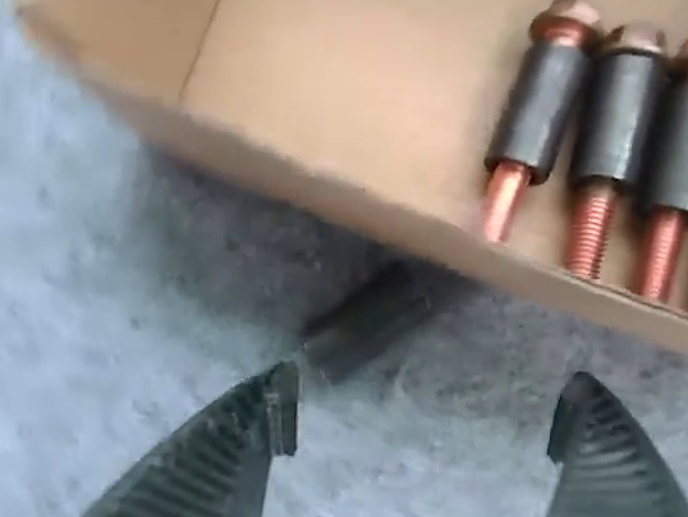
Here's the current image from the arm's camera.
depth from camera for the grey worktop at pixel (110, 301)
I need it in cm. No need to be exact. Tell me briefly.
18 cm from the camera.

Determine the distance from the grey worktop at pixel (110, 301) to the loose sleeve at pixel (368, 321). I need it in cm. No need to be exact. Tell me briefly.
They're about 8 cm apart.

Out of the surface at (196, 87) and the surface at (640, 145), which is closer in? Tell me briefly.
I'd say the surface at (640, 145).

What distance is the loose sleeve at pixel (368, 321) from the camera at, in cm? No need to be exact. Tell me briefly.
About 17 cm.

Let me know the depth of the surface at (312, 387). I need it in cm. No need to be exact. Tell me briefly.
17 cm, roughly.

Give me the range from the camera to the surface at (312, 447). I need it in cm. No need to be exact. Tell me briefly.
17 cm.

